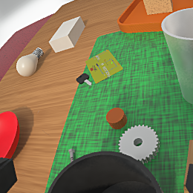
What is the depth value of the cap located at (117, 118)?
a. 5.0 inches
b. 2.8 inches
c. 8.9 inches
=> c. 8.9 inches
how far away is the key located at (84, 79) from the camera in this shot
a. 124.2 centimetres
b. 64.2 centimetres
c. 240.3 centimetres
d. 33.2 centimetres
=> d. 33.2 centimetres
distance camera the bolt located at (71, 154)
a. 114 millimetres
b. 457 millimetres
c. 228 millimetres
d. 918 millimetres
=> c. 228 millimetres
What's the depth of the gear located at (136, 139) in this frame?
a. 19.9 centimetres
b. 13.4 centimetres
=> a. 19.9 centimetres
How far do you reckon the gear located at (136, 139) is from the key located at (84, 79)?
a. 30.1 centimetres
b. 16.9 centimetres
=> b. 16.9 centimetres
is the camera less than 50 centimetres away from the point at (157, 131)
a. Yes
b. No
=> a. Yes
